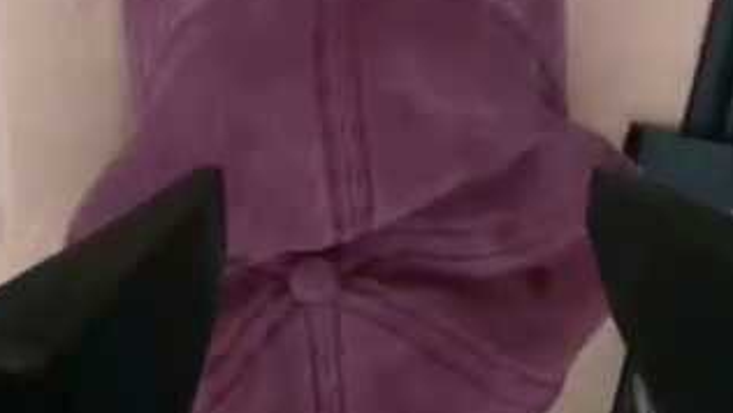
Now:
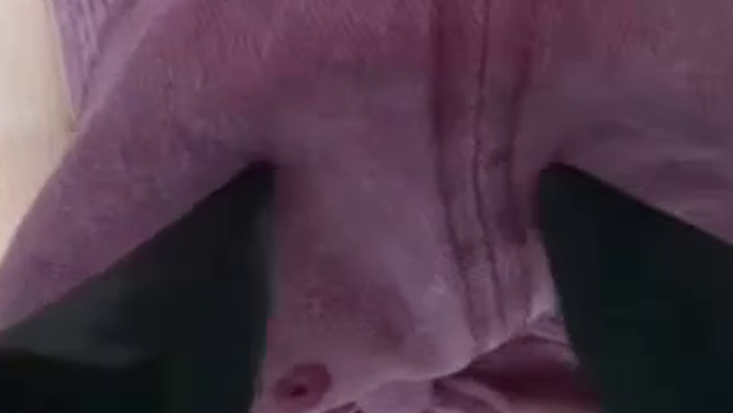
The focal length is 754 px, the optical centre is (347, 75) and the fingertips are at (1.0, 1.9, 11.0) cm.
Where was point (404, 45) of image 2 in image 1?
[301, 60]
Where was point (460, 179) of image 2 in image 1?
[333, 136]
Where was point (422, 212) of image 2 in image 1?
[313, 155]
